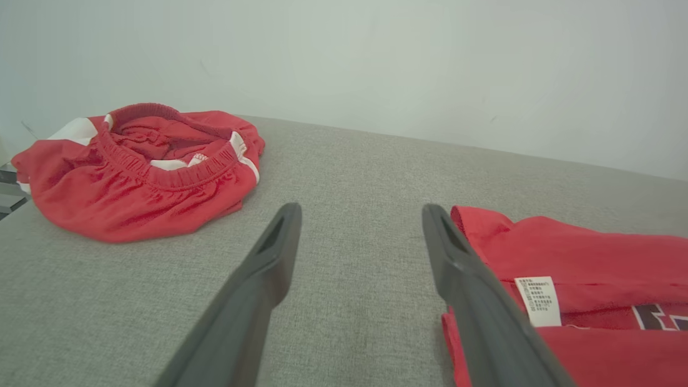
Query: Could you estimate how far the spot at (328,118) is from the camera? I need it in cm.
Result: Looks like 62.1 cm.
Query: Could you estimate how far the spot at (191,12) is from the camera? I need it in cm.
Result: Looks like 54.1 cm.
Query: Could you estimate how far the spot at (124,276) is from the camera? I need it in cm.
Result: Looks like 20.5 cm.
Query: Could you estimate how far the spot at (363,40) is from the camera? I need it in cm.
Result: Looks like 54.2 cm.
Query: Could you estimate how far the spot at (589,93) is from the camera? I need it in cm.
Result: Looks like 55.2 cm.
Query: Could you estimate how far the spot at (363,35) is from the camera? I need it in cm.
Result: Looks like 53.8 cm.
